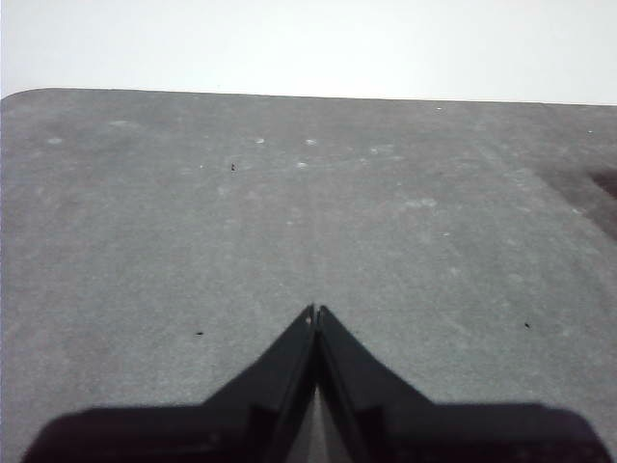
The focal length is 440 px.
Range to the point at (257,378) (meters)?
About 0.088m.
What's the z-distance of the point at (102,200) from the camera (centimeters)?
About 40.2cm.
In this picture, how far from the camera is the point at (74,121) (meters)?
It's roughly 0.559m from the lens.
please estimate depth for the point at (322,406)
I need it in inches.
That's 4.5in.
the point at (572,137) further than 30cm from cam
Yes
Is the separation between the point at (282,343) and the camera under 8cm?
No
